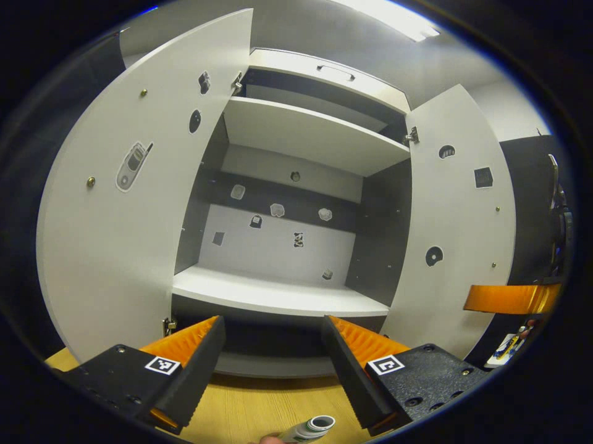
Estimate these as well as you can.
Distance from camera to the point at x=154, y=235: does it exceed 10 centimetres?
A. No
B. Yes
B.

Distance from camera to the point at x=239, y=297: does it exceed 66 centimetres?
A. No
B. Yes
A.

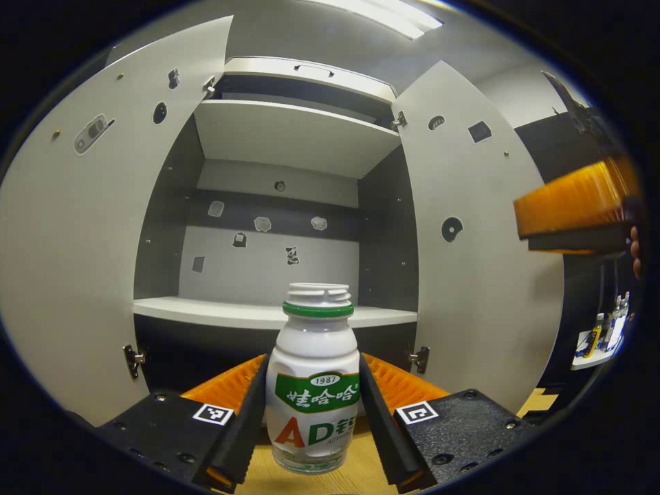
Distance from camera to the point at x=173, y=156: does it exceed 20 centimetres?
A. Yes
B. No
A.

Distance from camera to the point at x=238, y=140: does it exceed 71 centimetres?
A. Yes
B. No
B.

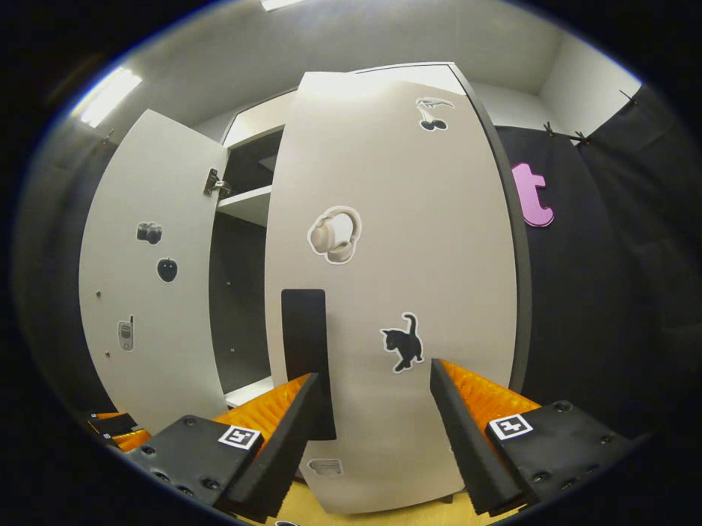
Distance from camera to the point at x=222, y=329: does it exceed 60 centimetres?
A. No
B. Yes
A.

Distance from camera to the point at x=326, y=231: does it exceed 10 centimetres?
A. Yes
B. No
A.

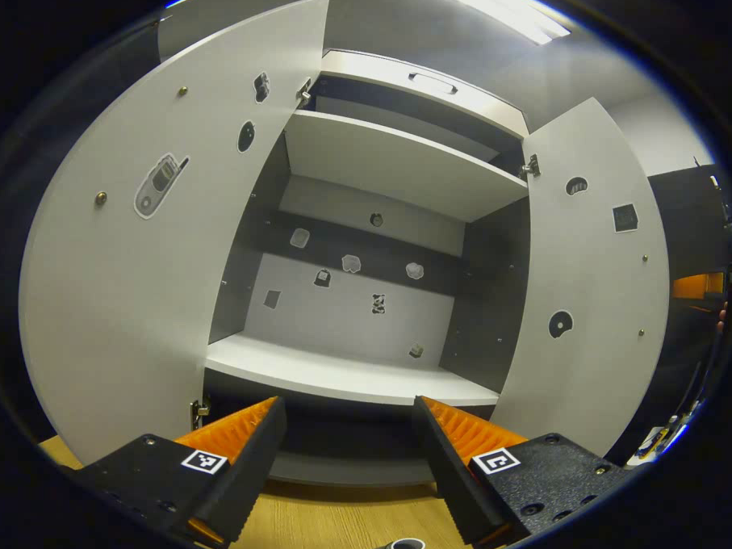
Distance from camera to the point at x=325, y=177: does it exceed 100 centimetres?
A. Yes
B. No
B.

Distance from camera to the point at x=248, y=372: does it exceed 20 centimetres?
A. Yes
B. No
A.

